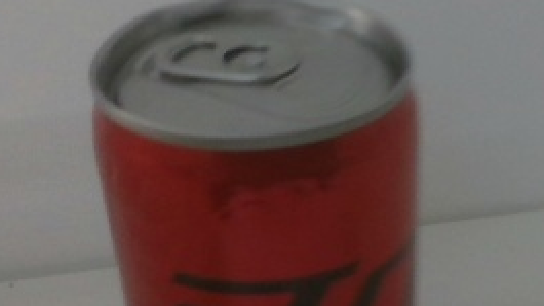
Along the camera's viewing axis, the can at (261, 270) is 18.6 cm out.
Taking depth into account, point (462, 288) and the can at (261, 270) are 18.8 cm apart.
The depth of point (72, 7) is 32.3 cm.
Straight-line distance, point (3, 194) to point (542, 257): 21.1 cm.
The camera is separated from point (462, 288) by 35.5 cm.
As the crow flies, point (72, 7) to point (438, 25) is 12.9 cm.
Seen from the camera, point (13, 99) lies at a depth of 33.8 cm.
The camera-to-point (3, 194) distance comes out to 35.6 cm.
